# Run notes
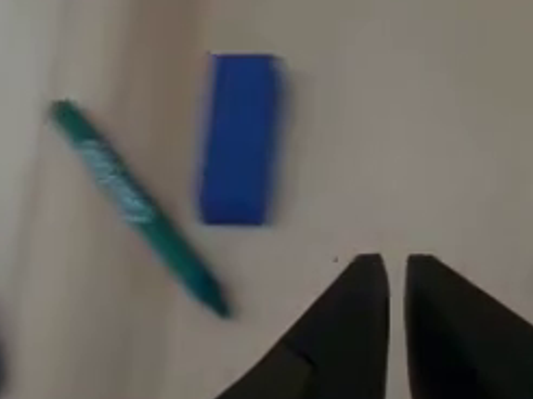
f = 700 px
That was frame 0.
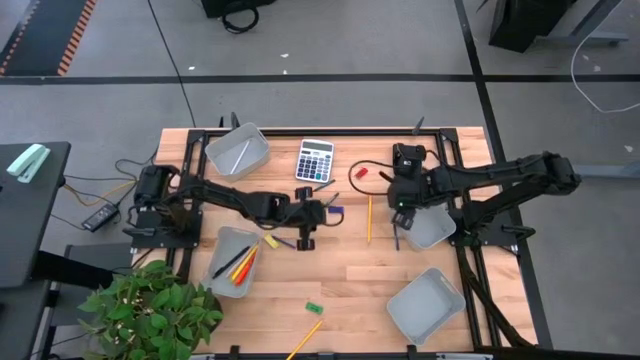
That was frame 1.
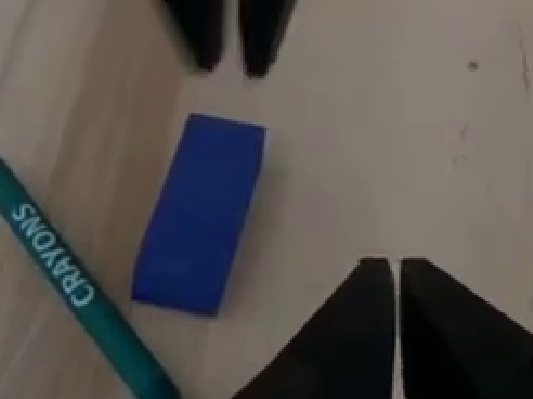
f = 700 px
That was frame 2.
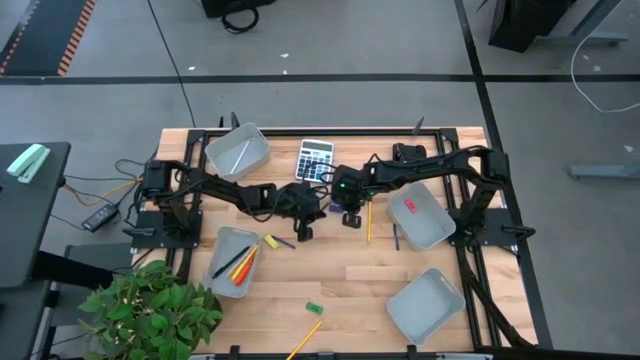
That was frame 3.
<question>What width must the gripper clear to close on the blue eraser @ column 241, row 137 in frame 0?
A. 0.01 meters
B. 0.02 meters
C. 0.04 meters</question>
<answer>B</answer>
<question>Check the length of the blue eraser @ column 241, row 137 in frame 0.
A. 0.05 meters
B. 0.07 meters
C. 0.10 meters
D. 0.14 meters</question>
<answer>A</answer>
